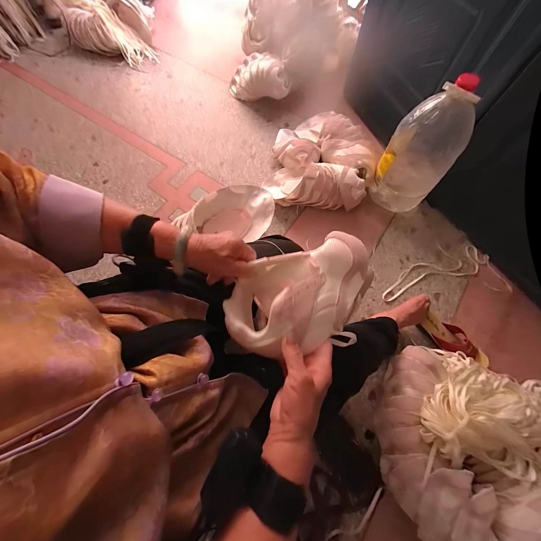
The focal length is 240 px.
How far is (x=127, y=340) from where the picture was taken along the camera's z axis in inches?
9.55

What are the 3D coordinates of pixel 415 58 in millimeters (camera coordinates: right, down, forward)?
(476, -696, 782)

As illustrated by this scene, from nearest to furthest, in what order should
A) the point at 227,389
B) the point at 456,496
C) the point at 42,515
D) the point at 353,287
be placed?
the point at 42,515 → the point at 227,389 → the point at 353,287 → the point at 456,496

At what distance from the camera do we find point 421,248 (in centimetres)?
85.6

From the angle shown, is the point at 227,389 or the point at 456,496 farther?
the point at 456,496

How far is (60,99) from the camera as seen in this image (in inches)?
44.68

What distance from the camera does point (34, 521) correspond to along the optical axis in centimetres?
10.4

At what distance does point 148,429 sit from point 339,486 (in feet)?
2.205

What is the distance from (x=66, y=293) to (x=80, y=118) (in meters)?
1.349

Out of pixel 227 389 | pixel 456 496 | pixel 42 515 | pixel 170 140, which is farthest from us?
pixel 170 140

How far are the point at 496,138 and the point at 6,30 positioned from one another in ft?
7.185

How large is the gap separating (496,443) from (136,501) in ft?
2.267

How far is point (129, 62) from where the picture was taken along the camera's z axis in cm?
123.2

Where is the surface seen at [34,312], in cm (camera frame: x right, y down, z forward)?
(-17.2, 3.1, 17.3)

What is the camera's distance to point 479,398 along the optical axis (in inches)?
21.71

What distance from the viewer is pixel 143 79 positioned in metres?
1.206

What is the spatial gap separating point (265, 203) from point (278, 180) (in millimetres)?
402

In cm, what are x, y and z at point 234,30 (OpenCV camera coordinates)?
(-21.4, -142.4, 140.8)

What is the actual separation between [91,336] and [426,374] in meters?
0.683

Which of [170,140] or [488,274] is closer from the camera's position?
[488,274]

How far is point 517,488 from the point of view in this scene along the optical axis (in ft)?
1.686

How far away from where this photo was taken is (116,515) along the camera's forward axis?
15.4 cm

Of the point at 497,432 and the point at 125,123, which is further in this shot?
the point at 125,123
